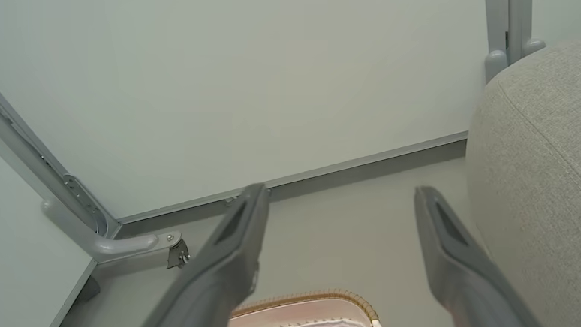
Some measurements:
Question: Between the surface at (441, 30) and the surface at (358, 115), which is further from where the shot was taken?
Answer: Of the surface at (358, 115) and the surface at (441, 30), the one with the larger depth is the surface at (358, 115).

Question: Between the surface at (58, 52) and the surface at (349, 14), which is further from where the shot was taken?
Answer: Of the surface at (349, 14) and the surface at (58, 52), the one with the larger depth is the surface at (58, 52).

Question: Between the surface at (147, 304) and the surface at (346, 22), which is further from where the shot was taken?
Answer: Of the surface at (346, 22) and the surface at (147, 304), the one with the larger depth is the surface at (147, 304).

Question: Compute the depth of the surface at (528, 186) in camera coordinates. Give it in centimeters.
Answer: The range from the camera to the surface at (528, 186) is 30.4 centimeters.

